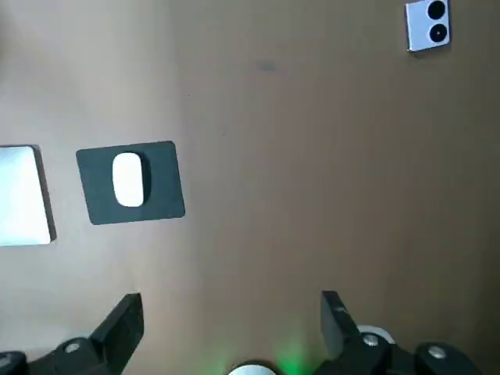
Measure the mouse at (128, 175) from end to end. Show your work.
Actual size ≈ 11.2 cm
Edges: (128, 152), (128, 206)
Apparent size = 206 - 152 = 54 px
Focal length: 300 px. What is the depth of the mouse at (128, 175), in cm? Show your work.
Depth = focal length * actual size / apparent size = 300 * 11.2 / 54 = 62.2 cm
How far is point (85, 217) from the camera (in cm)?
65.5
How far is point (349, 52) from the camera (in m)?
0.579
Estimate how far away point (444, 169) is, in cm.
62.6
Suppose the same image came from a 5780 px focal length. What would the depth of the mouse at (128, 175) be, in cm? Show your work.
Depth = focal length * actual size / apparent size = 5780 * 11.2 / 54 = 1198.8 cm
